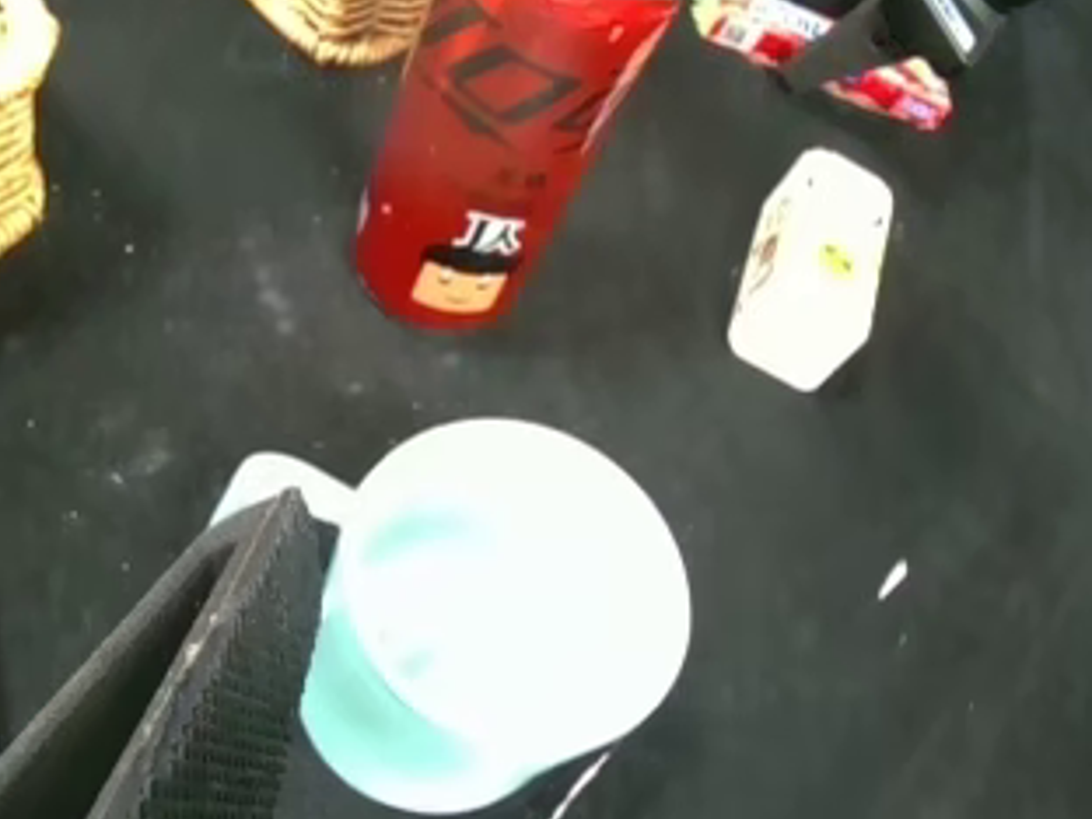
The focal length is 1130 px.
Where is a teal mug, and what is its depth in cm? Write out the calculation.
Pixel: (491, 607)
Edge pixels: (404, 445), (552, 769)
Size in pixels = sqrt((552 - 404)**2 + (769 - 445)**2) = 356 px
Real size ~ 7.7 cm
Distance = focal length * real size / size in pixels = 1130 * 7.7 / 356 = 24.4 cm
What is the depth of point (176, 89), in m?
0.369
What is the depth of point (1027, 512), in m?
0.470
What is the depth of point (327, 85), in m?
0.397
